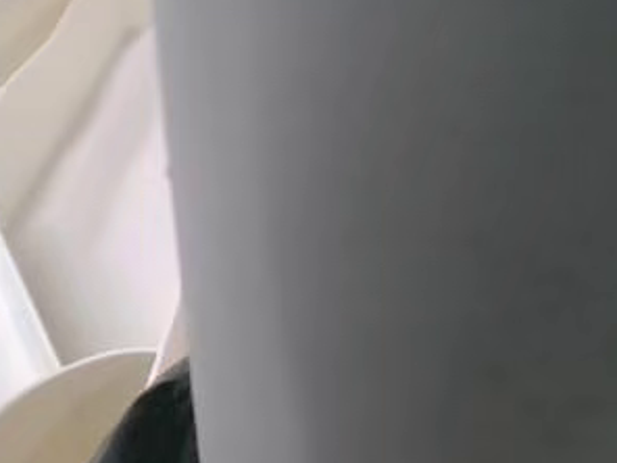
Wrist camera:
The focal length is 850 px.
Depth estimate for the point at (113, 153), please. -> Approximately 11.4 inches.
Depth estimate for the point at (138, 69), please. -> Approximately 13.6 inches.
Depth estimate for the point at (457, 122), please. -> Approximately 1.8 inches.
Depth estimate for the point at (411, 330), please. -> Approximately 2.0 inches.
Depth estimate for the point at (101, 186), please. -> Approximately 10.6 inches.
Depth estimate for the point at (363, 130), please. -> Approximately 1.9 inches.
